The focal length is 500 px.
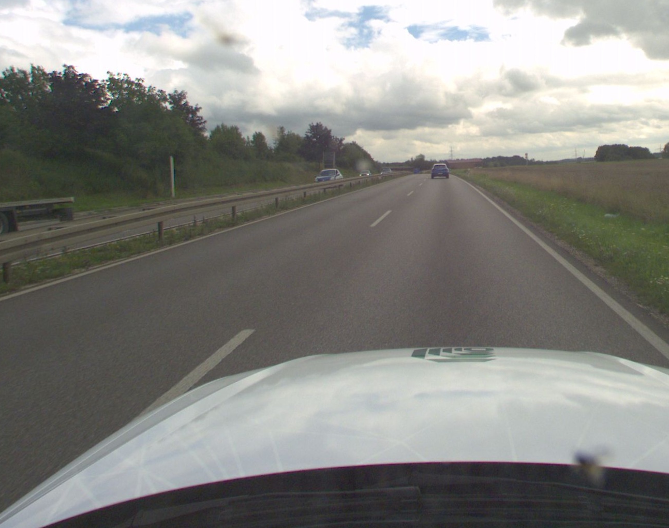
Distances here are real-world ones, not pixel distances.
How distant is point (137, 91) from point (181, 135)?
30.1 ft

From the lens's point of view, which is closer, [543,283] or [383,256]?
[543,283]

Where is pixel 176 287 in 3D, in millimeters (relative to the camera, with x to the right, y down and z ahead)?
(-1953, 237, 7323)

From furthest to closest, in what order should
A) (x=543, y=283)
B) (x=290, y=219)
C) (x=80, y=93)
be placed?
(x=80, y=93)
(x=290, y=219)
(x=543, y=283)

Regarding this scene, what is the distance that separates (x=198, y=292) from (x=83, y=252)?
5.74 metres

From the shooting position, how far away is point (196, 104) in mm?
59537

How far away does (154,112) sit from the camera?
42.6m

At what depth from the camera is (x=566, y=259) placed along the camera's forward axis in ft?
23.7

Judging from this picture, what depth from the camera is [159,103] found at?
41731 millimetres

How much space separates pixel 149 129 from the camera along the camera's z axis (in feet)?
134

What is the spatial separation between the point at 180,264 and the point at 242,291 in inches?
110

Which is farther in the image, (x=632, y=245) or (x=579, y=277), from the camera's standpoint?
(x=632, y=245)

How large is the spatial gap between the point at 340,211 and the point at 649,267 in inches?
464

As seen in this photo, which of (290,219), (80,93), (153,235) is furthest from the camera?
(80,93)

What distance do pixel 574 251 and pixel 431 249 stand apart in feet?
8.19

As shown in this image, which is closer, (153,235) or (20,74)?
(153,235)

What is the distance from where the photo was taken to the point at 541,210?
501 inches

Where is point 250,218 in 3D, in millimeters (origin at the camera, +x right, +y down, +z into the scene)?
(-2533, -1478, 16980)

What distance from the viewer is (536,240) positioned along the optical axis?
9.02m

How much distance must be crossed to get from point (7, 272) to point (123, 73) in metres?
37.2

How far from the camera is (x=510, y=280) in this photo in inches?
246

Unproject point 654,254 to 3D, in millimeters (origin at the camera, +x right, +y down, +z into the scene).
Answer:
(4359, -35, 6263)

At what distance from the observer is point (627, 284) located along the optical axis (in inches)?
221
